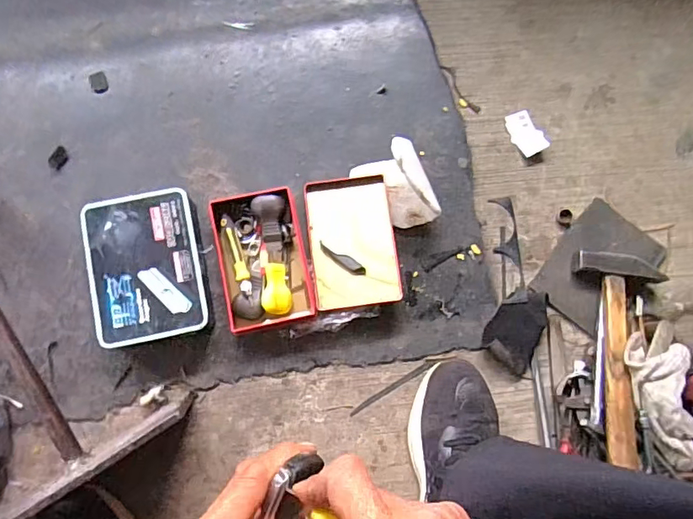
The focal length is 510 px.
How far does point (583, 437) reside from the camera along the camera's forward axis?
583mm

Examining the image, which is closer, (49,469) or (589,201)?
(49,469)

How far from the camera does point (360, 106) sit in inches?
24.75

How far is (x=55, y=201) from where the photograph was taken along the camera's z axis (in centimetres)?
58.2

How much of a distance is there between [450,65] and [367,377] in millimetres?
401

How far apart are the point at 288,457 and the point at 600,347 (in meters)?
0.435

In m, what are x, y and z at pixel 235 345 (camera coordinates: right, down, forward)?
(-0.125, 0.097, 0.580)

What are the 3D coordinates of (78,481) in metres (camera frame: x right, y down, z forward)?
(-0.245, 0.204, 0.469)

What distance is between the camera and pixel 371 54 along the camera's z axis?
637 millimetres

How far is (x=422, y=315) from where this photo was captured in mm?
605

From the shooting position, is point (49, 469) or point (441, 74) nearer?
point (49, 469)

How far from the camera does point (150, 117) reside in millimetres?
606

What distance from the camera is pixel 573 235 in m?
0.632

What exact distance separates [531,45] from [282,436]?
1.862ft

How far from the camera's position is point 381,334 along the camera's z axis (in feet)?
1.945

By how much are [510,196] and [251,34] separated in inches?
14.80

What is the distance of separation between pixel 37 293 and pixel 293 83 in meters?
0.378

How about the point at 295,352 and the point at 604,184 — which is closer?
the point at 295,352

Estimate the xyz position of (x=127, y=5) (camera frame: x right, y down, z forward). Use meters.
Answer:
(-0.268, -0.311, 0.627)

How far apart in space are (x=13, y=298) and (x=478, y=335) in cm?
52.5

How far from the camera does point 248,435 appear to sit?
578mm
